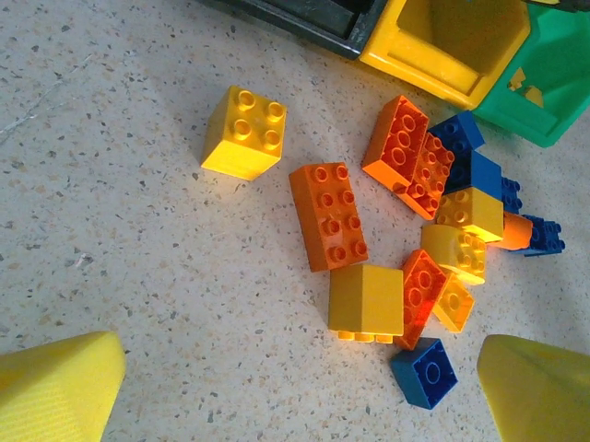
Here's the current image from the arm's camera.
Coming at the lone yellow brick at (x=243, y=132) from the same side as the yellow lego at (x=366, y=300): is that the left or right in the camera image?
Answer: Right
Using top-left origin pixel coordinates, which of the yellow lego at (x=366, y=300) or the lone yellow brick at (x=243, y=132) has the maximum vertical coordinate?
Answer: The yellow lego
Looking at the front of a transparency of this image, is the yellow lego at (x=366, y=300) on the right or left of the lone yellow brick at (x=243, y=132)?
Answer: Right
